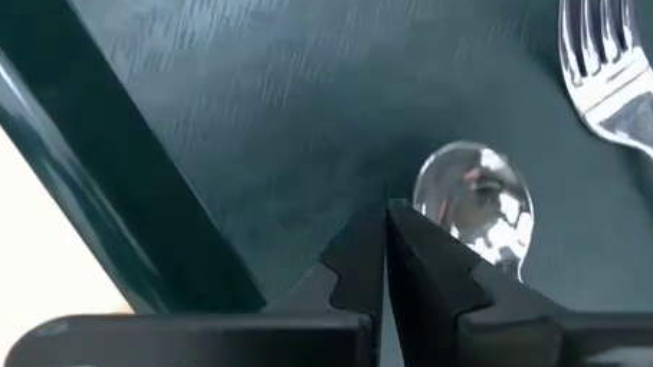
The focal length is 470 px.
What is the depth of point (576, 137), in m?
0.14
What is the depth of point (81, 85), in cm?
11.7
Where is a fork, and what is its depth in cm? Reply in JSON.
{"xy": [612, 79], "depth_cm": 13.9}
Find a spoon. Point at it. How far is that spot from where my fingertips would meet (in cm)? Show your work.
Where the fingertips would meet: pixel (382, 221), depth ≈ 11.0 cm
Spoon: pixel (471, 195), depth ≈ 13.6 cm
Forward = object depth − fingertip depth = 13.6 − 11.0 = 2.6 cm
Right of the fingertips ≈ 2.8 cm
Down from the fingertips ≈ -0.3 cm
Straight-line distance = √(forward² + right² + down²) = √(2.6² + 2.8² + (-0.3)²) = 3.8 cm
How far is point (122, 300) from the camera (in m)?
0.13
